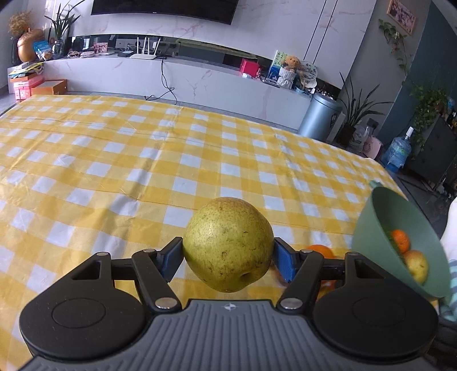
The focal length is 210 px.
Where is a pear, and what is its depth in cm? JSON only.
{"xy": [227, 240], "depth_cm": 11.7}
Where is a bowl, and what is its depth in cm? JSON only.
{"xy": [386, 211], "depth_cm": 28.2}
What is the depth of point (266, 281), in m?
0.199
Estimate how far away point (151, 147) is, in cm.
31.3
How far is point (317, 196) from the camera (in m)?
0.335
